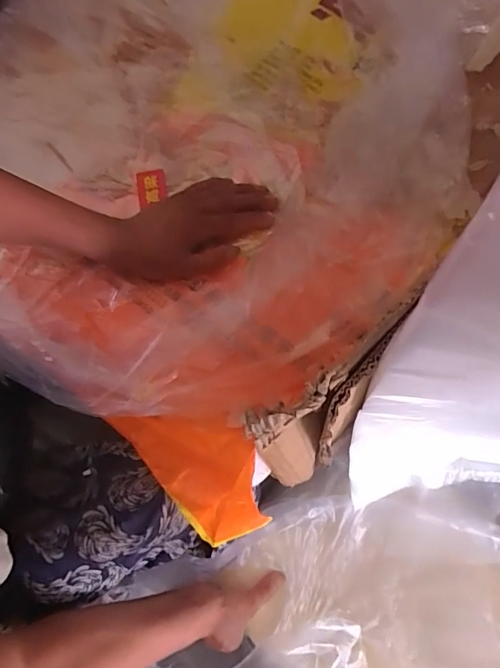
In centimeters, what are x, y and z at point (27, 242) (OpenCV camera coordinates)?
(-19.4, -8.0, 39.0)

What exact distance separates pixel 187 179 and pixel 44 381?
247 mm

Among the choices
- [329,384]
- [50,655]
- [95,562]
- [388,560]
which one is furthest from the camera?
[388,560]

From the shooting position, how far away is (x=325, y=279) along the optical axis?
1.334 feet

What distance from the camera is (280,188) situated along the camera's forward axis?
1.481 ft

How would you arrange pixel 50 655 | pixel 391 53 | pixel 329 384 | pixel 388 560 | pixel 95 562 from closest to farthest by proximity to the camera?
pixel 329 384 → pixel 50 655 → pixel 95 562 → pixel 391 53 → pixel 388 560

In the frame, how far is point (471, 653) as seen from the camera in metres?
0.51

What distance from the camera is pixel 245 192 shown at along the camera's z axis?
17.26 inches

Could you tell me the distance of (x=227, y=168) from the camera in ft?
1.50

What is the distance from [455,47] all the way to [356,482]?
0.45 meters

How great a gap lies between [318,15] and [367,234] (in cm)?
27.9

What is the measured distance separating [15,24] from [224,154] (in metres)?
0.29

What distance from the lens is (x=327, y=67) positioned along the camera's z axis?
0.49 metres

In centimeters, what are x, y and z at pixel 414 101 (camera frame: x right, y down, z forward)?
(16.4, -23.1, 44.5)

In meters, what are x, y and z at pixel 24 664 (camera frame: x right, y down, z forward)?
(-0.168, 0.246, 0.332)

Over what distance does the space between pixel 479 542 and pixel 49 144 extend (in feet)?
2.27

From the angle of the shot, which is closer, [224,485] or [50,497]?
[224,485]

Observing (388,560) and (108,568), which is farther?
(388,560)

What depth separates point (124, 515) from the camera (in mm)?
402

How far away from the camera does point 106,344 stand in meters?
0.42

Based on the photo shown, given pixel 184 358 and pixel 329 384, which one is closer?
pixel 329 384

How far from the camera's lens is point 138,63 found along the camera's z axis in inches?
20.16

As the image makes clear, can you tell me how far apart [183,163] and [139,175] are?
0.05 m
